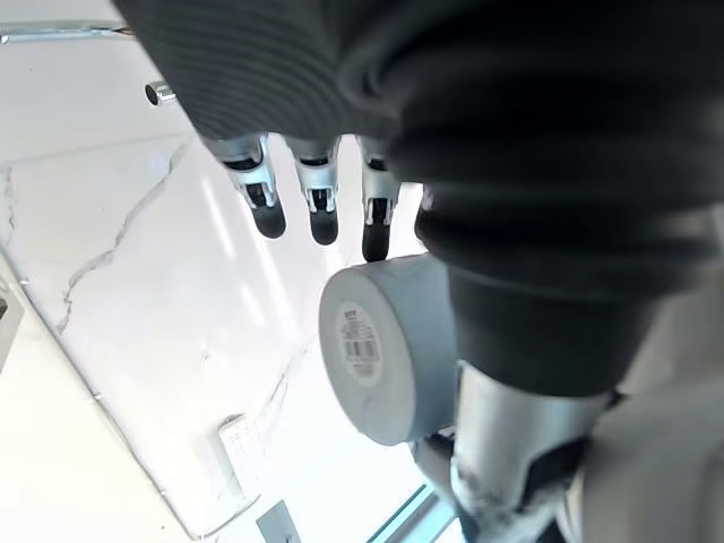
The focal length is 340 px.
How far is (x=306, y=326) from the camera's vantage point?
833 millimetres

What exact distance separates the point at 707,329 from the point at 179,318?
714 millimetres

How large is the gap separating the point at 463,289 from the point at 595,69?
0.039m

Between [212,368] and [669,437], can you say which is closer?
[669,437]

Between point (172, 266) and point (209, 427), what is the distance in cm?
36.1

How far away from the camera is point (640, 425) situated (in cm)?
7.7

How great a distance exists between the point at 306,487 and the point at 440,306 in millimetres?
1044

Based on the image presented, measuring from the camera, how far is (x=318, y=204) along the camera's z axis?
19.0 cm

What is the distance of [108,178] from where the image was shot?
0.532 m

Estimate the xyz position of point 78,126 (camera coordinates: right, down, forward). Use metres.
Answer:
(-0.429, -0.225, 0.496)

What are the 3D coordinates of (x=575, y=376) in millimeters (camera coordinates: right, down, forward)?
(39, 18, 65)

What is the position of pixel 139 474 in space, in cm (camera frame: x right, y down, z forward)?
(-45.4, 38.0, 66.4)

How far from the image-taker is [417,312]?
12.3cm

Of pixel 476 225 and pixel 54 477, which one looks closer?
pixel 476 225

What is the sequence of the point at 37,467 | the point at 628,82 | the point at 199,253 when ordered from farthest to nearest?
the point at 199,253
the point at 37,467
the point at 628,82

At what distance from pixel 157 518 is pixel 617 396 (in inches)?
34.06

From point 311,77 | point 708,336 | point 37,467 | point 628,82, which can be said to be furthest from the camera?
point 37,467

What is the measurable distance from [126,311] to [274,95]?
0.662m

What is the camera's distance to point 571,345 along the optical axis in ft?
0.202

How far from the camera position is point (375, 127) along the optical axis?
0.231ft

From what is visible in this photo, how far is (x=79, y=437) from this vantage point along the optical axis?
0.512 m

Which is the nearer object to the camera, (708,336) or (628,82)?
(628,82)

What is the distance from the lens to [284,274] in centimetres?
76.2
